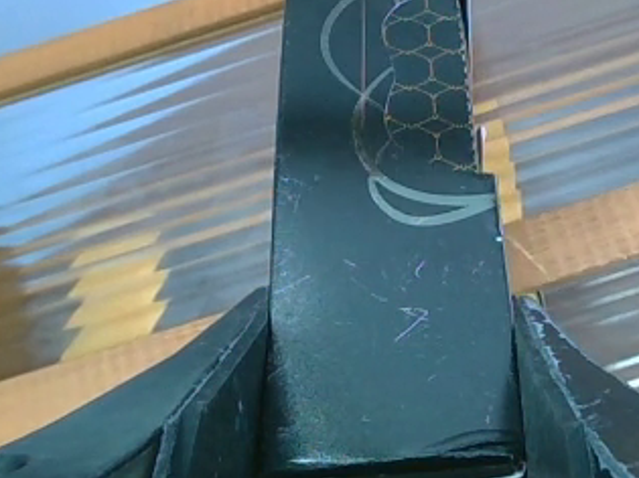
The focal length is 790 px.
Next, the distance between the spot at pixel x=591, y=406 and the spot at pixel x=274, y=389. Give it in centimeters.
5.4 cm.
Work out whether the spot at pixel x=82, y=466 or the spot at pixel x=406, y=27 is the more distant one.
The spot at pixel x=406, y=27.
Camera-to-spot at pixel x=345, y=306 range? Give it in centimeters.
13.2 cm.
